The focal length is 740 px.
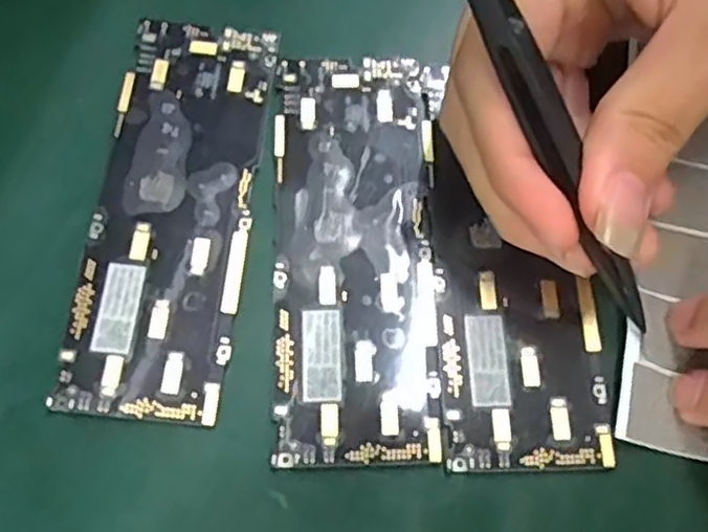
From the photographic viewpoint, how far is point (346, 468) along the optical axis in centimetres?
19.0

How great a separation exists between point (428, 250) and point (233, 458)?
78 millimetres

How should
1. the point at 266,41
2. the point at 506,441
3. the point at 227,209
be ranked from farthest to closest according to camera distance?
1. the point at 266,41
2. the point at 227,209
3. the point at 506,441

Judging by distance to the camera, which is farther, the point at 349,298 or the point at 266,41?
the point at 266,41

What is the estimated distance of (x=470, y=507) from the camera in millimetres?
189

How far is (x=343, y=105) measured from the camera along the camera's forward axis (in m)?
0.229

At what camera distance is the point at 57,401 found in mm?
193

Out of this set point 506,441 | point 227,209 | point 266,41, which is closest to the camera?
point 506,441

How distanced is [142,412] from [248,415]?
0.090 feet

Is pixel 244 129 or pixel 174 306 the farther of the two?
pixel 244 129

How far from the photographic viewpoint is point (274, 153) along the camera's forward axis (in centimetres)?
22.2

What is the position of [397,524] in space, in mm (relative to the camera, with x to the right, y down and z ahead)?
(11, 65, 186)

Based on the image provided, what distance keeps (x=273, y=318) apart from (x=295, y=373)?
0.017m

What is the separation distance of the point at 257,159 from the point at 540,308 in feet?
0.306

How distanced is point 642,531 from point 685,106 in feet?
0.349

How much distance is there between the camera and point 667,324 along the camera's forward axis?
0.675 feet

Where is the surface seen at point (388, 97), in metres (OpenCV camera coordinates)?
(0.011, -0.052, 0.229)

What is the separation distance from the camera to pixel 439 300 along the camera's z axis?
0.678 feet

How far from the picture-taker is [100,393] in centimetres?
19.4

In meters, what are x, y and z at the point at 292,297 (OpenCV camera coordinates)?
(-0.017, 0.009, 0.206)

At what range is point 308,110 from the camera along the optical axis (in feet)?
0.749

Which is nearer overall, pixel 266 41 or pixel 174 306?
pixel 174 306

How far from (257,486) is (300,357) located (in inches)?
1.37
